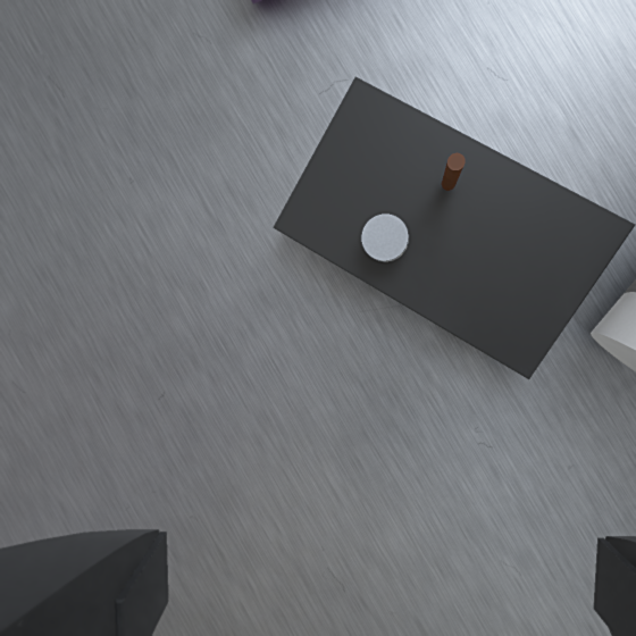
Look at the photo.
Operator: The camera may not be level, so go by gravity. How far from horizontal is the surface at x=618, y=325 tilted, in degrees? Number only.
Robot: 78
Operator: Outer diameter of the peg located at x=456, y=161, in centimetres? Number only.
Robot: 0.5
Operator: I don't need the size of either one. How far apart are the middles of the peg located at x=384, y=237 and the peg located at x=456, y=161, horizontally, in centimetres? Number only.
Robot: 2.7
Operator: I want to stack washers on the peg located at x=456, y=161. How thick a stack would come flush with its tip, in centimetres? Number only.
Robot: 2.9
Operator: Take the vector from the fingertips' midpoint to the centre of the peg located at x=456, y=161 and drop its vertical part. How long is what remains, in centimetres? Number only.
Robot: 9.0
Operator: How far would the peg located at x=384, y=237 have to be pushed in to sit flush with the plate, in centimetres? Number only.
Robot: 0.9
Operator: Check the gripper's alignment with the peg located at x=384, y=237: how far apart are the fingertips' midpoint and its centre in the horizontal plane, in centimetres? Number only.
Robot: 7.0
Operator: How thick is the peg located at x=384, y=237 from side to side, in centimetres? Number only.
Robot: 1.5
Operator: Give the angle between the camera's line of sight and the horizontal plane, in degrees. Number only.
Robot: 78
